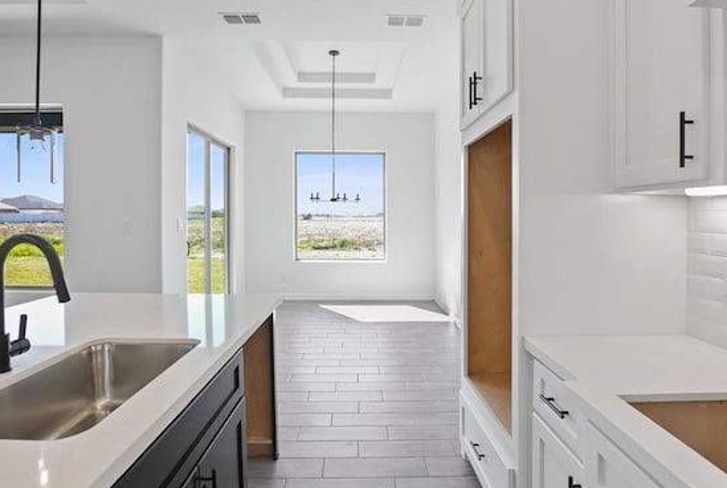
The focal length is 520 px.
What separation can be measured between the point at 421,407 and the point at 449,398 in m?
0.27

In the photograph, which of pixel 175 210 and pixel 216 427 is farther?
pixel 175 210

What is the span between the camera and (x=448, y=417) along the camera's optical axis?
332 centimetres

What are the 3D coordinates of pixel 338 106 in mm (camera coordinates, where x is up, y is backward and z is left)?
(1954, -7449, 358)

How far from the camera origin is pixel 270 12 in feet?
12.4

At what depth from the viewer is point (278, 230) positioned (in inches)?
312

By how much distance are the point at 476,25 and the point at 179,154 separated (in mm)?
3216

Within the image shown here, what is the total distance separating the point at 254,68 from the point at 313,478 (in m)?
4.40

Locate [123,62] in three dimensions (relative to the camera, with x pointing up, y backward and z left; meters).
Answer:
(1.48, -4.30, 1.97)

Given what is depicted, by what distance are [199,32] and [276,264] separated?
424 centimetres

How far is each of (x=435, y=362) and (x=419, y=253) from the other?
137 inches

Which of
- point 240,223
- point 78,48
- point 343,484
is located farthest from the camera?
point 240,223

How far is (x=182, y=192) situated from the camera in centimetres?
480

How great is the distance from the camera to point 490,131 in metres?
2.28

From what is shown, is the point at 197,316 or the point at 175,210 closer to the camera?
the point at 197,316

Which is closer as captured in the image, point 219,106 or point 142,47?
point 142,47

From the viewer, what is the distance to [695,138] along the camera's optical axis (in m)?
1.32

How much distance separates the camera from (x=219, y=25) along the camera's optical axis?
4.03 meters

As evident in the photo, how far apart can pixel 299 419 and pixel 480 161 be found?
6.30 ft

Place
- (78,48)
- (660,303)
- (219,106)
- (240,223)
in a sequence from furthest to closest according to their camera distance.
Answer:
(240,223)
(219,106)
(78,48)
(660,303)

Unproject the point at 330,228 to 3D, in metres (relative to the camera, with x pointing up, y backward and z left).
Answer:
(0.23, -8.06, 0.51)

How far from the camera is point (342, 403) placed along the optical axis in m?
3.56

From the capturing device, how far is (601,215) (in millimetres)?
1828
